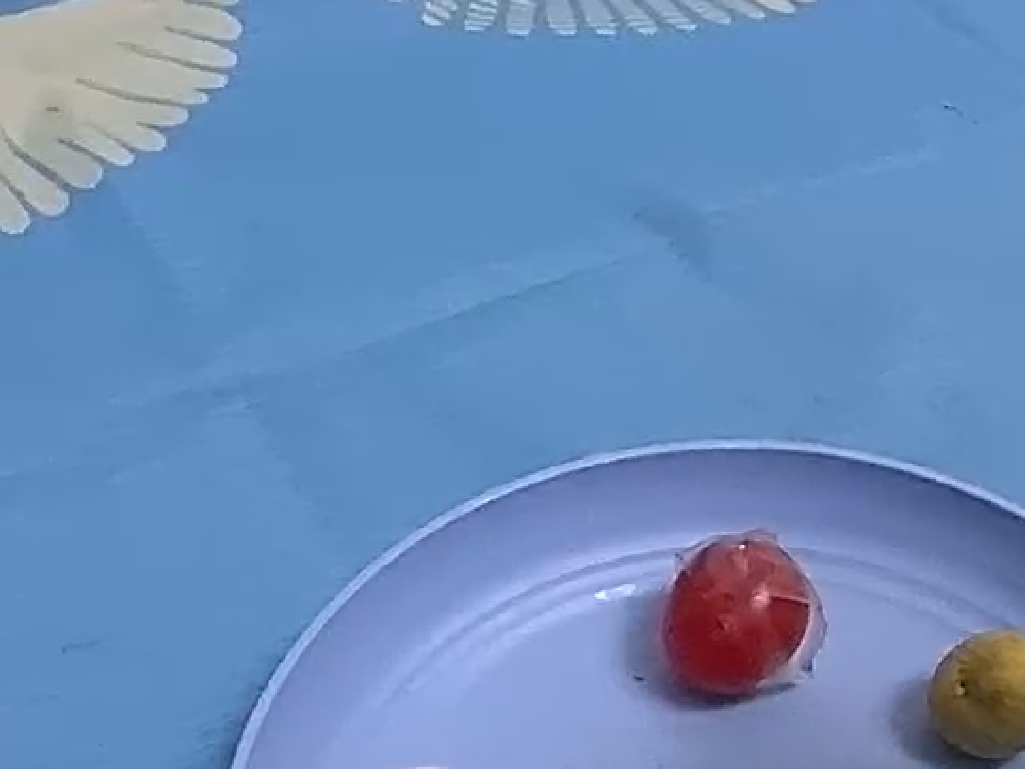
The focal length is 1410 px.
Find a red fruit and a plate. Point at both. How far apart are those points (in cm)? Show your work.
Red fruit: at (741, 619), depth ≈ 28.2 cm
Plate: at (500, 645), depth ≈ 30.4 cm
Offset across the image ≈ 4.9 cm
Depth offset = 30.4 - 28.2 = 2.2 cm
Total distance = √(offset across the image² + depth offset²) = √(4.9² + 2.2²) = 5.4 cm
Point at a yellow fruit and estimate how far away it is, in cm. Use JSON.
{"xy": [992, 696], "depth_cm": 26.4}
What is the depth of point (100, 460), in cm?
36.1
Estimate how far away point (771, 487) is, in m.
0.313
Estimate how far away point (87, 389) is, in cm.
38.2
